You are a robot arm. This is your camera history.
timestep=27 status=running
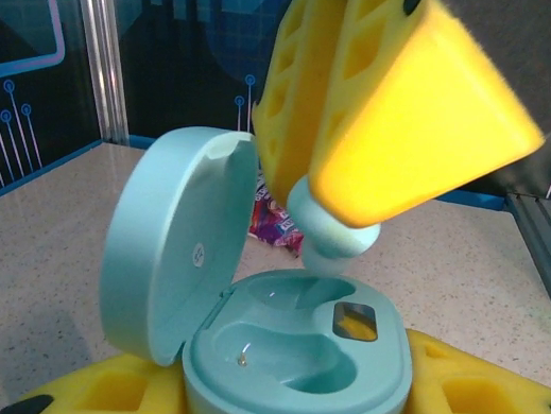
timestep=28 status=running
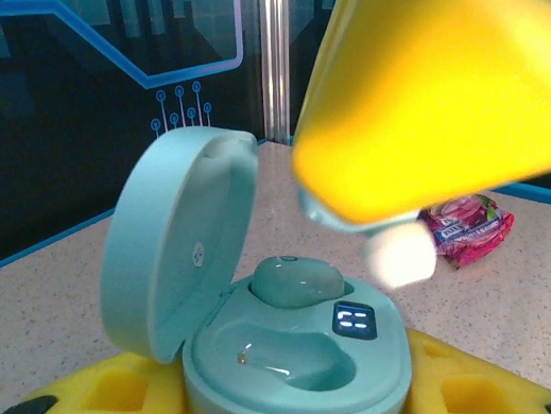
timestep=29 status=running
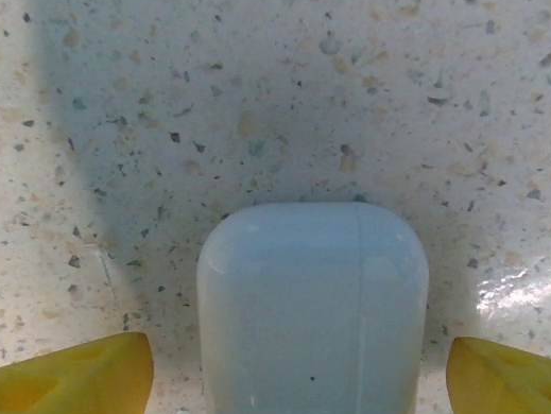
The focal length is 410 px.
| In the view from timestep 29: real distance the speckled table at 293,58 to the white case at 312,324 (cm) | 5 |
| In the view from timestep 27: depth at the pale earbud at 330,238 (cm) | 8 |
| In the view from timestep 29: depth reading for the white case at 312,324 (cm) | 7 |
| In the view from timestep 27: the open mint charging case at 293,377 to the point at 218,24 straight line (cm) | 71 |
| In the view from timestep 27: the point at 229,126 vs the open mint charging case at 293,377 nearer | open mint charging case at 293,377 |
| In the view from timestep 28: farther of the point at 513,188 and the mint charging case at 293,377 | point at 513,188 |
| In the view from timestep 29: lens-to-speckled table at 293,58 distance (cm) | 8 |
